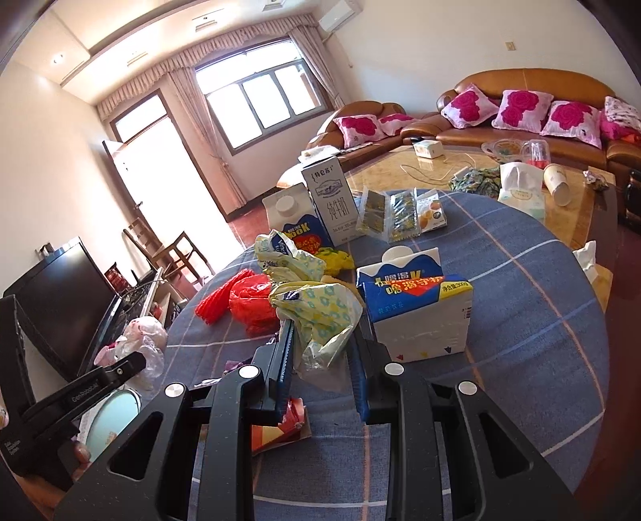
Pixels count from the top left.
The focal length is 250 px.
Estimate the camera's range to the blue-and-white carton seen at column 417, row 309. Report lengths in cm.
14.2 cm

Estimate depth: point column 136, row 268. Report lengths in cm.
183.7 cm

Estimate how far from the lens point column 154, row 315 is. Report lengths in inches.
47.1 in

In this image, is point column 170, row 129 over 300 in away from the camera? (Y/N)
N

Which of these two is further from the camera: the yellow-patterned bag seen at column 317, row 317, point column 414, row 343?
Point column 414, row 343

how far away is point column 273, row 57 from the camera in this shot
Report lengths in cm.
290.2 cm

